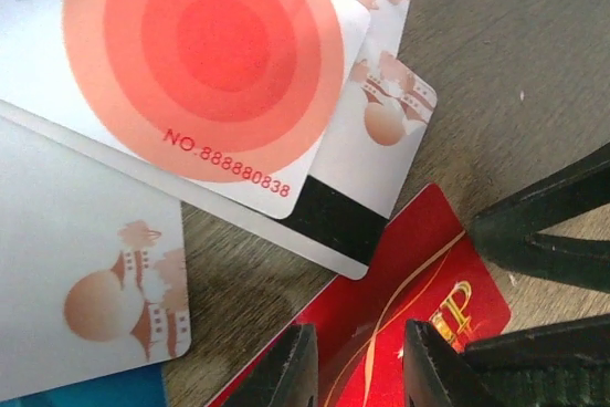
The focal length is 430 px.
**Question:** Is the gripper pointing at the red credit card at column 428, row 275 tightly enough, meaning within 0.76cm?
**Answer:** No.

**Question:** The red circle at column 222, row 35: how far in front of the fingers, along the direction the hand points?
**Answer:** 1.9cm.

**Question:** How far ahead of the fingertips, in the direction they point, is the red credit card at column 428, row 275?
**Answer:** 2.5cm.

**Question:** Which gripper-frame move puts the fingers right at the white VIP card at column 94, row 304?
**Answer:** 4.8cm to the left / 2.1cm up / 1.1cm back.

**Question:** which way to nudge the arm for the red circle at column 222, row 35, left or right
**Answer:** Left.

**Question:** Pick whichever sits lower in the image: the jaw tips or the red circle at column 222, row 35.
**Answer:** The jaw tips.

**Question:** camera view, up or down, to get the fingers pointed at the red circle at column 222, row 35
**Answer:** Up.

